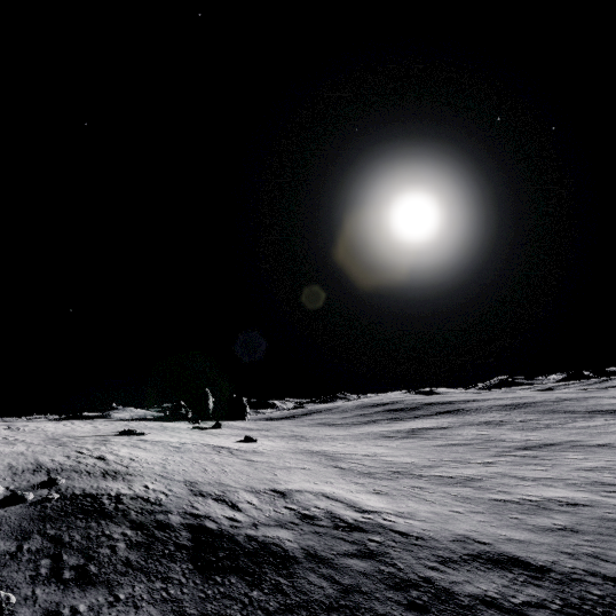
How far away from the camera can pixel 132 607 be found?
975 centimetres

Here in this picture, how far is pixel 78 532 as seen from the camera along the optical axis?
1322cm

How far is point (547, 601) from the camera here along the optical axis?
10705 mm

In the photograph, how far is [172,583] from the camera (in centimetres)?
1099

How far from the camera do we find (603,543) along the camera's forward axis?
14.1 metres

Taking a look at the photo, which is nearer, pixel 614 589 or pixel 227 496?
pixel 614 589

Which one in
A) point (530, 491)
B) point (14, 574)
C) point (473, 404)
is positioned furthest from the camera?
point (473, 404)

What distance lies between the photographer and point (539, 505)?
59.9 feet

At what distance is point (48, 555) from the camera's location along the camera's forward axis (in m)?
11.7

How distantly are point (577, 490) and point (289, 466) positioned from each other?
667 inches

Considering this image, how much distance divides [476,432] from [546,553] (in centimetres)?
3694

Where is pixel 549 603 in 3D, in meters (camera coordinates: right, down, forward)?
(6.82, 8.50, 10.59)

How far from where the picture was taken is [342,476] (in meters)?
24.1

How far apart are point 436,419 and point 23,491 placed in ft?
207

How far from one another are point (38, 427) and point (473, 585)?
1689 inches

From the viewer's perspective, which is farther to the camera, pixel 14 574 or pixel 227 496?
pixel 227 496

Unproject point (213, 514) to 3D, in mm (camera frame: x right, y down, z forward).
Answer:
(-4280, 9360, 15869)

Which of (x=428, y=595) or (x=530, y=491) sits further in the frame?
(x=530, y=491)

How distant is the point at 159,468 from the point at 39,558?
994 centimetres

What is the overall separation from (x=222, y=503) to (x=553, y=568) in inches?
522

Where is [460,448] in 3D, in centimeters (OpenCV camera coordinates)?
(1475, 1392, 3626)

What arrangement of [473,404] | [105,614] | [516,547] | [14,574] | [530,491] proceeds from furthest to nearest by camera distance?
[473,404]
[530,491]
[516,547]
[14,574]
[105,614]

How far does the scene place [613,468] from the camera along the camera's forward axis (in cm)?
2427
